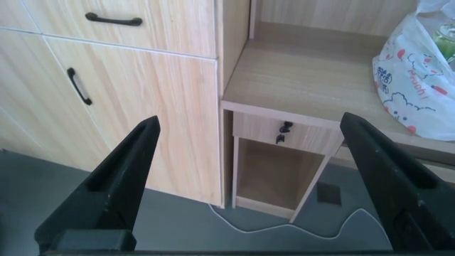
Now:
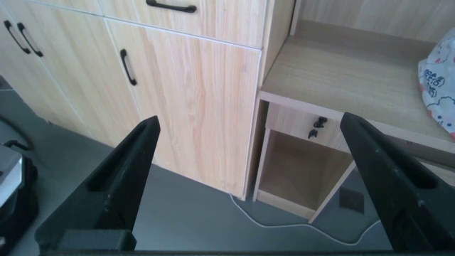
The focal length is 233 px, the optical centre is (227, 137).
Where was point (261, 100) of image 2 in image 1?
[224, 110]
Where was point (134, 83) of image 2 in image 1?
[89, 102]
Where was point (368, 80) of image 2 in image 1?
[329, 79]
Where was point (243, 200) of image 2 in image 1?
[222, 208]
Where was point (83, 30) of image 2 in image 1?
[21, 50]
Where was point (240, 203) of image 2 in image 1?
[220, 211]
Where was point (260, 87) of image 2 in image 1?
[221, 97]
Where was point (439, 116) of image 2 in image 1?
[395, 112]
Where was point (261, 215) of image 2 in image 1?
[243, 221]
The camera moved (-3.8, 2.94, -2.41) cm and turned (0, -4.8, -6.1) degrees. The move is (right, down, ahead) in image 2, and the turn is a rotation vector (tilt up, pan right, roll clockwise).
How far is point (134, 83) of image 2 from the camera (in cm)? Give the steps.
In image 1: (89, 102)
Lens distortion: small
With the camera's turn undone = (89, 102) rotated by (0, 4.8, 6.1) degrees = (118, 91)
Parallax in x = 118 - 134 = -16 px
Pixels from centre = 118 - 227 = -109 px
Depth = (focal length · move right - pixels from centre · move ahead) / parallax = (233 · (-3.8) - (-109) · (-2.41)) / (-16) = (-885.4 - 262.69) / (-16) = -1148.09 / (-16) = 71.8 cm
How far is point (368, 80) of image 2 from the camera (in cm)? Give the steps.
In image 1: (329, 79)
Lens distortion: small
With the camera's turn undone = (329, 79) rotated by (0, 4.8, 6.1) degrees = (359, 89)
Parallax in x = 359 - 368 = -9 px, too small to triangulate
Depth by eye ≈ 58.4 cm
